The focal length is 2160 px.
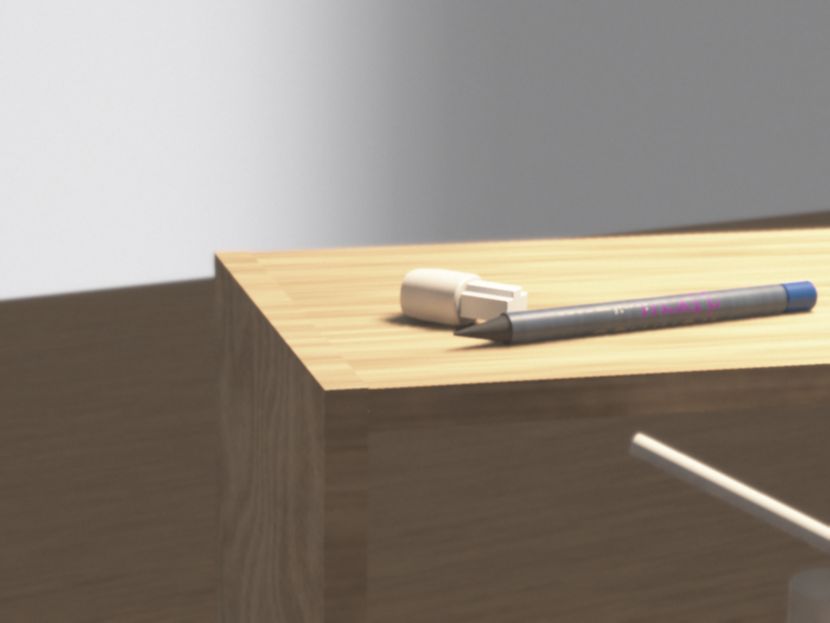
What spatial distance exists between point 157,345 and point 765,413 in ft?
4.545

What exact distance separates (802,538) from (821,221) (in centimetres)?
598.4

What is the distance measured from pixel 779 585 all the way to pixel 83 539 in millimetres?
1154

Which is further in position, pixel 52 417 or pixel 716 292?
pixel 52 417

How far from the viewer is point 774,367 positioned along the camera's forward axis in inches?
22.47

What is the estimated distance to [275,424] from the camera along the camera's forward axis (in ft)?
1.992

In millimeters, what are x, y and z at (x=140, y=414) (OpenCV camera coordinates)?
(-553, 206, 4354)

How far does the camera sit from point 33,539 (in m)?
3.623

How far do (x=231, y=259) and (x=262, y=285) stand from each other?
0.039 metres

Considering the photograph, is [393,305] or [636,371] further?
[393,305]

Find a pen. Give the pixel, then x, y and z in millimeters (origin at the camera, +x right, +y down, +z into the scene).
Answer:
(644, 313), at (64, 1, 602)

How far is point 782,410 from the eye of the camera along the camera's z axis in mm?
4445

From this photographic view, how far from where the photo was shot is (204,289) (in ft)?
17.840

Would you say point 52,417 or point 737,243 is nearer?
point 737,243

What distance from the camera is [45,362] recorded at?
15.530ft

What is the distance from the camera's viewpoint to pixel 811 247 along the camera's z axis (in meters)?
0.720

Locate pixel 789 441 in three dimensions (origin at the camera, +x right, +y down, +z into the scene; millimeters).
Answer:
(734, 255, 4232)

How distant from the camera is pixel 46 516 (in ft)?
12.269
